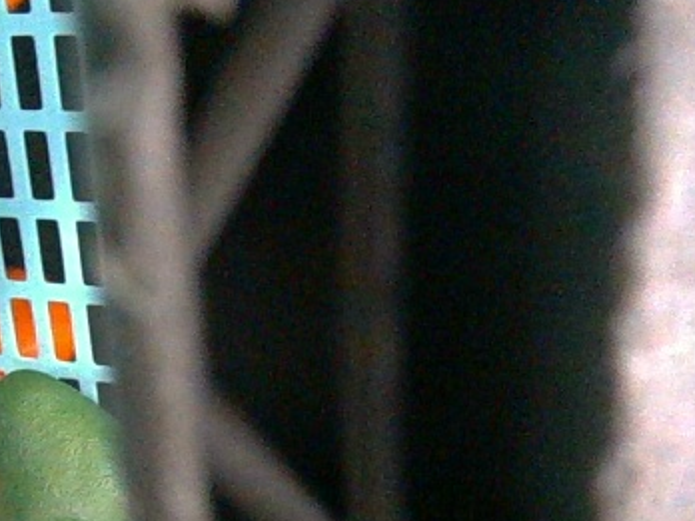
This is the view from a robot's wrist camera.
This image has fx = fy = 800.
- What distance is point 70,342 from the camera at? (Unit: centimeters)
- 27 centimeters.
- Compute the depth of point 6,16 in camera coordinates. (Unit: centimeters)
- 26 centimeters.
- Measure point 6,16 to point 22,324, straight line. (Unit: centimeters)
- 10 centimeters.
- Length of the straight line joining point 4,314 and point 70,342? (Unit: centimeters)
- 3 centimeters.
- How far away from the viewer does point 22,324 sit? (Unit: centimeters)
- 28 centimeters.
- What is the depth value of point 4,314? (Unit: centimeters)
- 28 centimeters.
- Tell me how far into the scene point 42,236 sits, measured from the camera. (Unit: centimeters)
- 27 centimeters.
